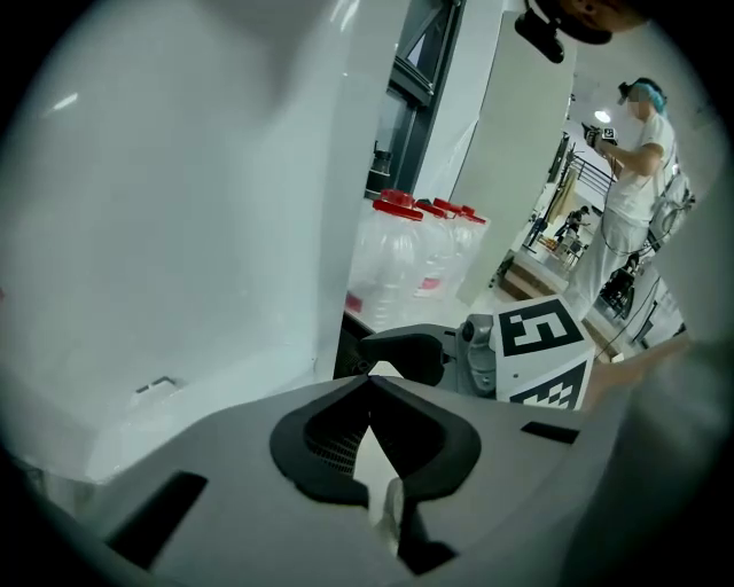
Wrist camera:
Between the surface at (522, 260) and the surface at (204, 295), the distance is 2250 millimetres.
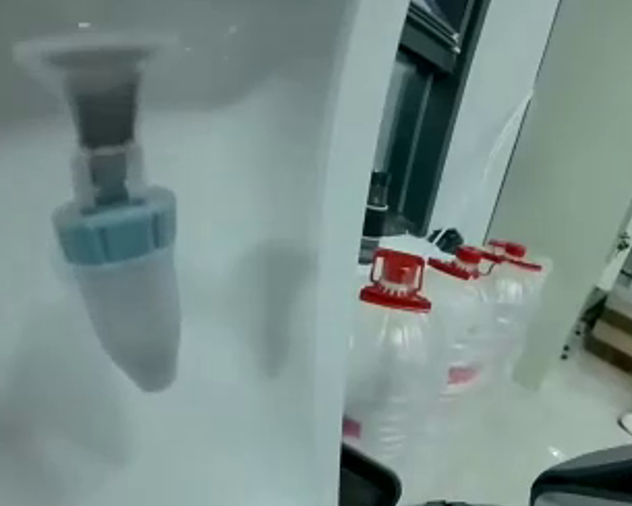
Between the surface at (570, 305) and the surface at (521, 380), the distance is 360 millimetres.
